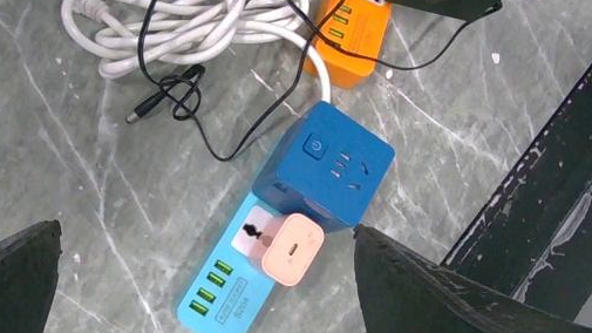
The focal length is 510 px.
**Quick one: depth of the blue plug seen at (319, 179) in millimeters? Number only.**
299

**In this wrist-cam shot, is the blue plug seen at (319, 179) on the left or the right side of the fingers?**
right

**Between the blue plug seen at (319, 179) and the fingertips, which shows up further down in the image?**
the fingertips

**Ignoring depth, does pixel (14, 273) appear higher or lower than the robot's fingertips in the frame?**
lower

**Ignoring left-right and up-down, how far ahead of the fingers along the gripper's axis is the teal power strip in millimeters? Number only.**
74

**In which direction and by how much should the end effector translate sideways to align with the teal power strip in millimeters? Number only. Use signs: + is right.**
7

